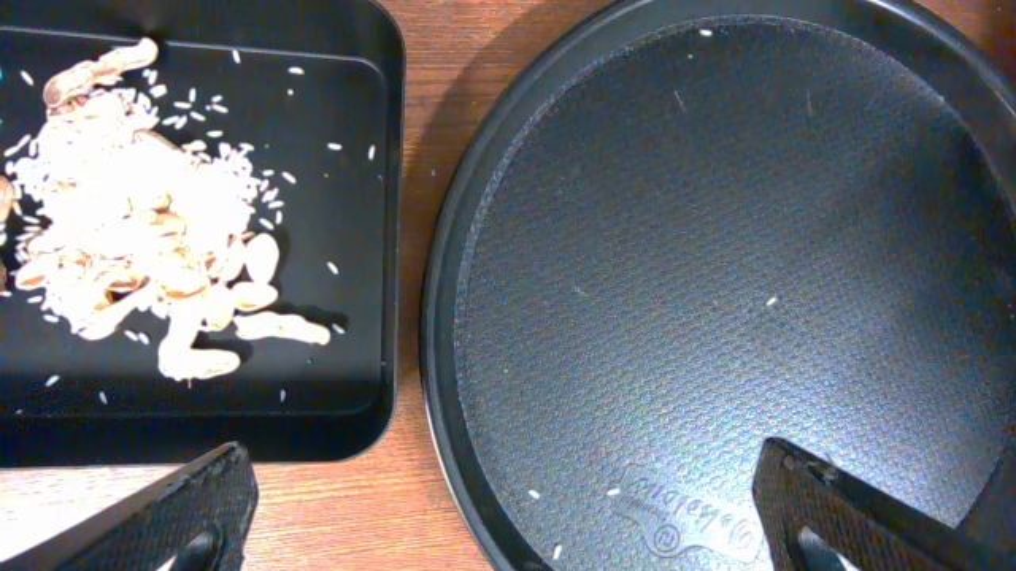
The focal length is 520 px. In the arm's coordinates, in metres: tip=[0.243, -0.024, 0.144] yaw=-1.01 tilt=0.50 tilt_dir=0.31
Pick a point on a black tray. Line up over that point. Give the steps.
Black tray: pixel (164, 421)
Spot straight below the gripper: (463, 367)
Offset right in the image ≈ -0.133 m
Offset up in the image ≈ -0.023 m
Image right, in the arm's axes = (cos(yaw), sin(yaw)) = (cos(-1.01), sin(-1.01)) = (0.532, -0.847)
Image up, in the arm's axes = (-sin(yaw), cos(yaw)) = (0.847, 0.532)
Move = offset right × image right + offset up × image up = -0.133 × (0.532, -0.847) + (-0.023) × (0.847, 0.532) = (-0.090, 0.100) m
New position = tip + move = (0.243, -0.024) + (-0.090, 0.100) = (0.153, 0.076) m
Distance to move = √((-0.090)² + 0.100²) = 0.135 m
Lined up before moving (within 0.02 m)? 0.135 ≥ 0.02, so no
